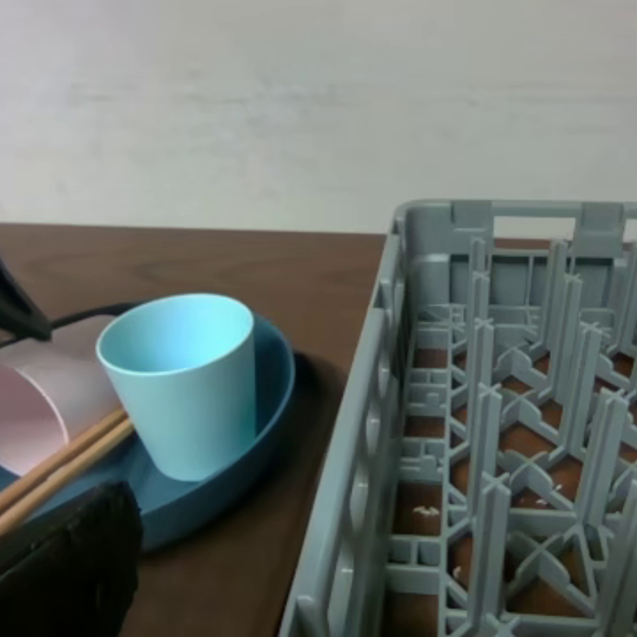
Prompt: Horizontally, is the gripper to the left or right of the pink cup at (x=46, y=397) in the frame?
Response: Right.

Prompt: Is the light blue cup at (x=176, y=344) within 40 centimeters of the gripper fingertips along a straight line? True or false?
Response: True.

